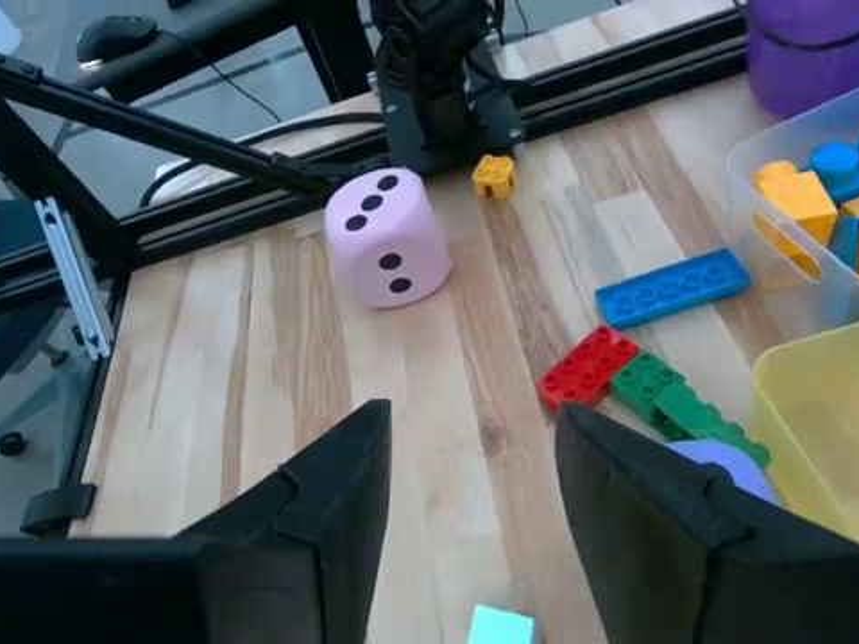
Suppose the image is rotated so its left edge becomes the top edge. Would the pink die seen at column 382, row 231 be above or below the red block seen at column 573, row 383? Above.
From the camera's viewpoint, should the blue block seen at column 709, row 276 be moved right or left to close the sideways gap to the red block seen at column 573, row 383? Left.
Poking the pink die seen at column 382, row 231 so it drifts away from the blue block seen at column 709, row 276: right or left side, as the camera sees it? Right.
